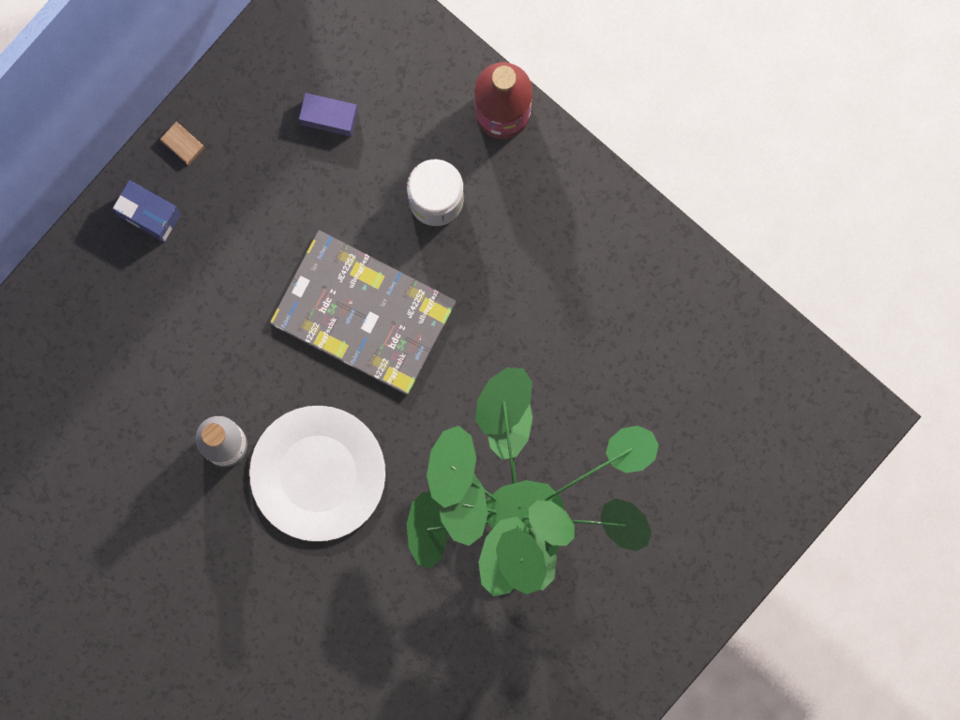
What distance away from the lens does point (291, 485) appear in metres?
5.139

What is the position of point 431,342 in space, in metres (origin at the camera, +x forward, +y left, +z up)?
(5.136, 0.065, 0.023)

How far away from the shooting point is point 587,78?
595.7 centimetres

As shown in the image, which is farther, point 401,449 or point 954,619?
point 954,619

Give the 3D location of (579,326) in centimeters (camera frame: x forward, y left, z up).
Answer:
(516.0, -13.6, 4.5)

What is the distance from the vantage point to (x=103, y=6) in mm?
4913

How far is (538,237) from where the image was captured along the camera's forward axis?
5170mm

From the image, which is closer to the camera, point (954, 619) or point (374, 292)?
point (374, 292)

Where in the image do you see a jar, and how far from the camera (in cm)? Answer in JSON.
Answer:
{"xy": [435, 192], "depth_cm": 502.6}

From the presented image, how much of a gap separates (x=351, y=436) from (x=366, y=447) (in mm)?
26

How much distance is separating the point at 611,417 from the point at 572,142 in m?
0.379

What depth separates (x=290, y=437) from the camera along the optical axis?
5.140 m

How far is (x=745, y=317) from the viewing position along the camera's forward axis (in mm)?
5161

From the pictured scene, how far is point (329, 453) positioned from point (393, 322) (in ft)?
0.645

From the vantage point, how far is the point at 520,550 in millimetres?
4767

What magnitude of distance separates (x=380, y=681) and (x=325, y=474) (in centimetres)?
28.8

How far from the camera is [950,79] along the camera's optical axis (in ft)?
19.542

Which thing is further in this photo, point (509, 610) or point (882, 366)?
point (882, 366)
